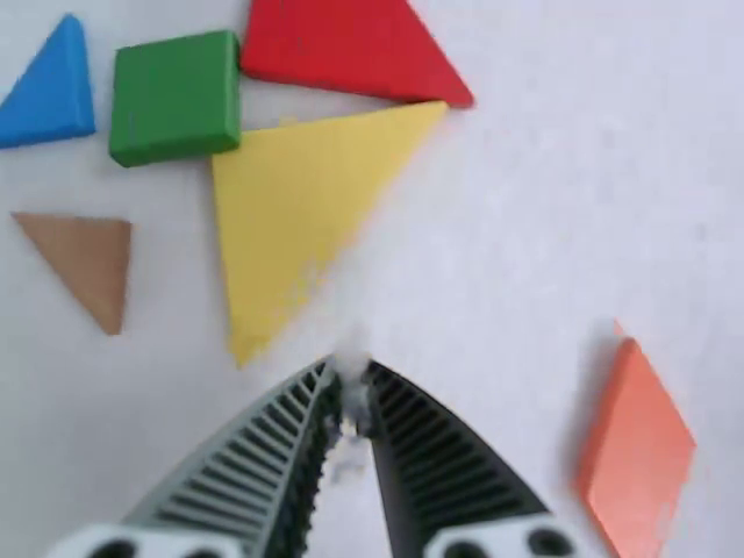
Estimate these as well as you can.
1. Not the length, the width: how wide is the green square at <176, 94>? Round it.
4 centimeters
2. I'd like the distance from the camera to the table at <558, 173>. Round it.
15 centimeters
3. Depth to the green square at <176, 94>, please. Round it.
14 centimeters
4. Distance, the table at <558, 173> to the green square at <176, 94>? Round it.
11 centimeters
